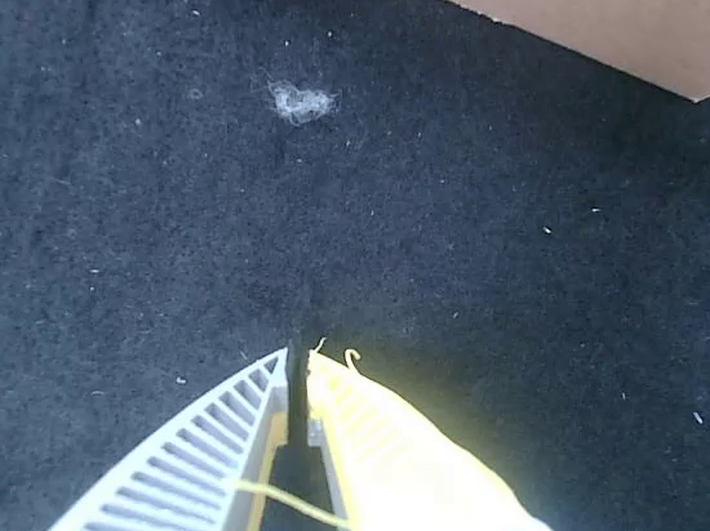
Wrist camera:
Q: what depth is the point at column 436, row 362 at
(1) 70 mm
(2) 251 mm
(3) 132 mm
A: 3
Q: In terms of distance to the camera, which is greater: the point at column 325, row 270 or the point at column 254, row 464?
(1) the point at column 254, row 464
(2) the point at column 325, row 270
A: 2
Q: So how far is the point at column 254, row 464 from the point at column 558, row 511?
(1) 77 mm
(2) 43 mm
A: 1
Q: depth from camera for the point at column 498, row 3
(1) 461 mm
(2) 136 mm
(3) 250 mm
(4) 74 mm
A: 2
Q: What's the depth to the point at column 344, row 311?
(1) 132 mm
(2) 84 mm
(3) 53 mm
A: 1
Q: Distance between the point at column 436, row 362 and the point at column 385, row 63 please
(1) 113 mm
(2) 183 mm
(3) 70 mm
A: 3
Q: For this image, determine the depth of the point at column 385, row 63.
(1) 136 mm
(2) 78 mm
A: 1
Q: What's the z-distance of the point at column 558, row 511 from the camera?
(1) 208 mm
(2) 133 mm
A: 2
